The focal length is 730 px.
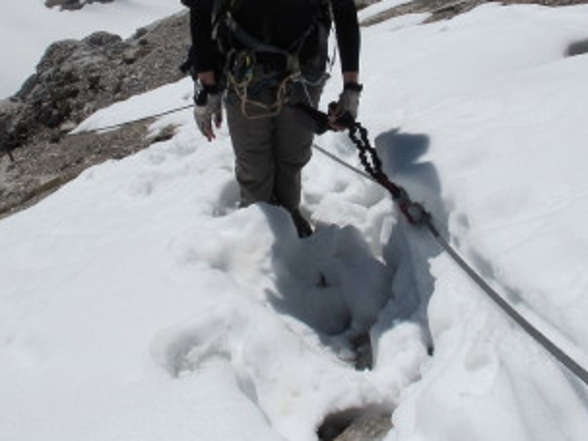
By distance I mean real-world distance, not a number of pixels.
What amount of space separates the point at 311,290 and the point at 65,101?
12.7m

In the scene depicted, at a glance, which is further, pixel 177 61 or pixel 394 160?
pixel 177 61

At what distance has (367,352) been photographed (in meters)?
4.62

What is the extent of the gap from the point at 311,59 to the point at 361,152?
32.4 inches

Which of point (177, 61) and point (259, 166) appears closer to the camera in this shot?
point (259, 166)

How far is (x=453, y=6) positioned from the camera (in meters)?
11.7

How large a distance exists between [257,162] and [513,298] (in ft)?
9.02

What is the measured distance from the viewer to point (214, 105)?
5.82 m

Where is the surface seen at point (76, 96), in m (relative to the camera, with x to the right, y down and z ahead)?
(-5.28, -3.03, 17.58)

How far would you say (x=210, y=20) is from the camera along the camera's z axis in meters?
5.18

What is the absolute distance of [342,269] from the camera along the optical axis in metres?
5.34

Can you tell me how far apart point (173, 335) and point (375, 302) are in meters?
1.43

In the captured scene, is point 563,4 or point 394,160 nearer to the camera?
point 394,160

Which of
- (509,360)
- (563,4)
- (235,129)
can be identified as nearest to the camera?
(509,360)

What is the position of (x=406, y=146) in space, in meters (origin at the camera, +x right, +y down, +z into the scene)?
(0.90, -0.59, 5.79)

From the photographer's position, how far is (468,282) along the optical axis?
13.5ft

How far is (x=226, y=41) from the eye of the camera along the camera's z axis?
5.36m

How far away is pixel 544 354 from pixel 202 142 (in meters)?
5.99

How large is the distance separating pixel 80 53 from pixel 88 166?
45.2 feet

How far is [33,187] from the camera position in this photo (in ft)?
37.4

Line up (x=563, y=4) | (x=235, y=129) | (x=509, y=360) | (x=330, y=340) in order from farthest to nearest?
1. (x=563, y=4)
2. (x=235, y=129)
3. (x=330, y=340)
4. (x=509, y=360)

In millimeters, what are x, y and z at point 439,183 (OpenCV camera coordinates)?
(996, -257, 4997)

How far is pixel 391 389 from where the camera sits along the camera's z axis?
4014mm
